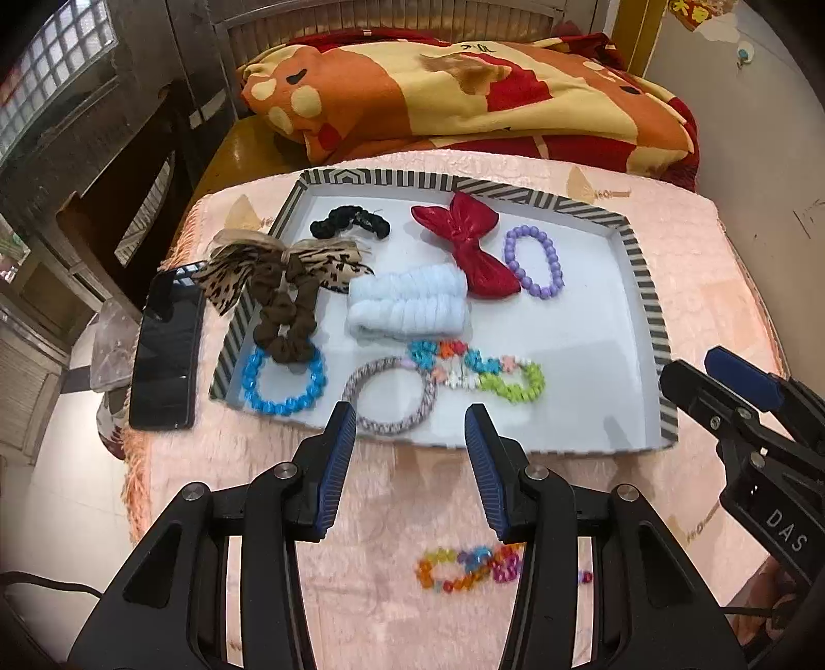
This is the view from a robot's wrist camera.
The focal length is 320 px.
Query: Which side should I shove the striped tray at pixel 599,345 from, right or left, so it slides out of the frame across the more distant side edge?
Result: right
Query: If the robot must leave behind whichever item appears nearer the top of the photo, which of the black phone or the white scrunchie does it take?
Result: the black phone
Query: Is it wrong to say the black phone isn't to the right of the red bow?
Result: no
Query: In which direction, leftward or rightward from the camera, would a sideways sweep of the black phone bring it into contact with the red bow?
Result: rightward
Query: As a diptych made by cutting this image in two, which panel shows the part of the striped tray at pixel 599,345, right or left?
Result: right
